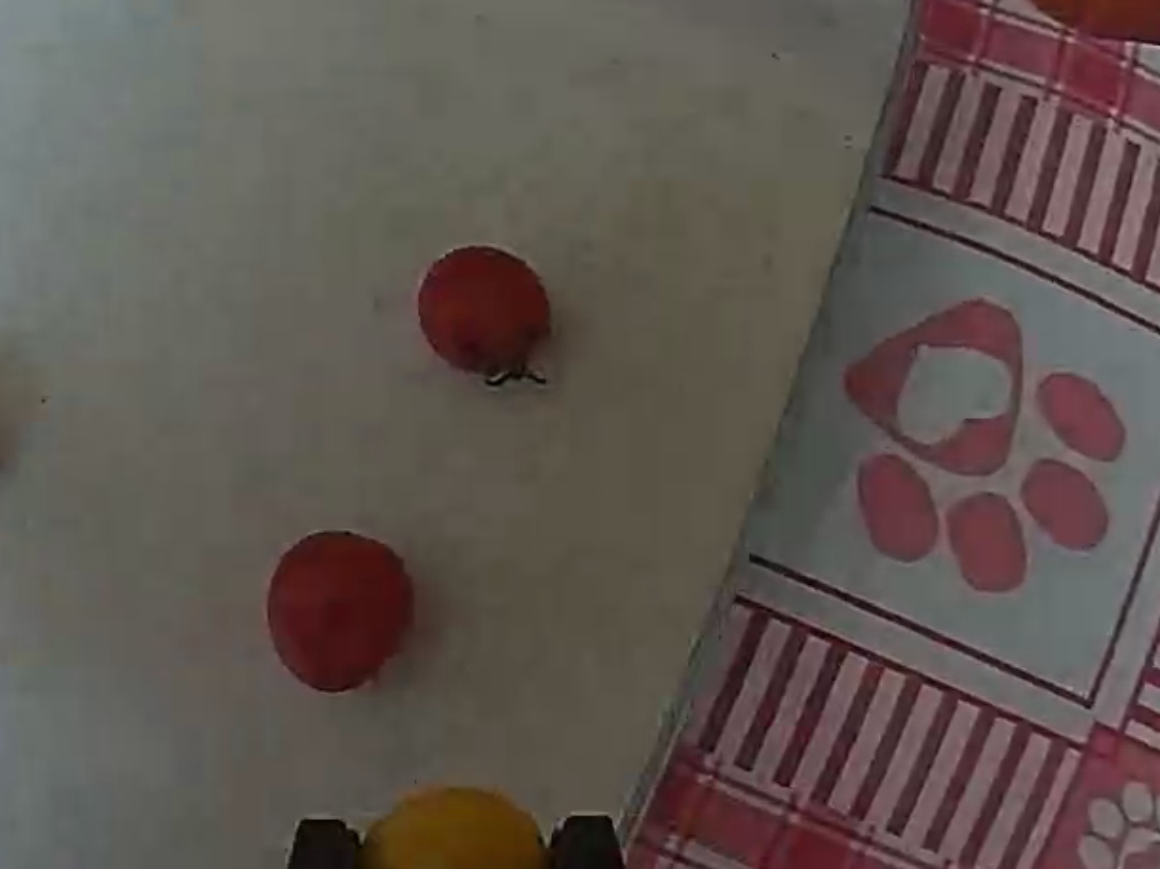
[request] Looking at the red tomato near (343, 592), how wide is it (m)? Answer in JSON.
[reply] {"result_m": 0.022}
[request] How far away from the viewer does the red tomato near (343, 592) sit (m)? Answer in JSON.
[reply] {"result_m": 0.171}
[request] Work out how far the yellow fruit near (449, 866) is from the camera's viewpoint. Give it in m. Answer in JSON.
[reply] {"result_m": 0.110}
